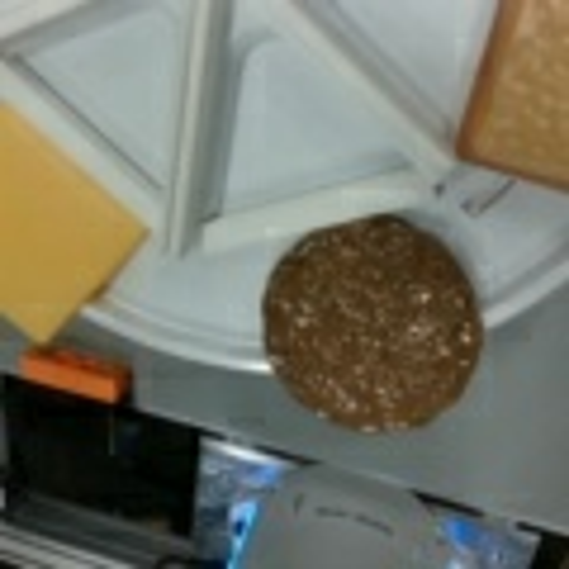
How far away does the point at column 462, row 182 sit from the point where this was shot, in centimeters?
21.4 centimeters

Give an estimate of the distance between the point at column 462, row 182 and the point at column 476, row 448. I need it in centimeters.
18.1 centimeters

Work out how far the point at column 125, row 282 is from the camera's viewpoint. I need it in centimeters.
26.1 centimeters

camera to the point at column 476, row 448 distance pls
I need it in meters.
0.355 meters

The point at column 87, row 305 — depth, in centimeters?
26.1 centimeters

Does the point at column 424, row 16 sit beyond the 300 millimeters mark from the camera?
Nope

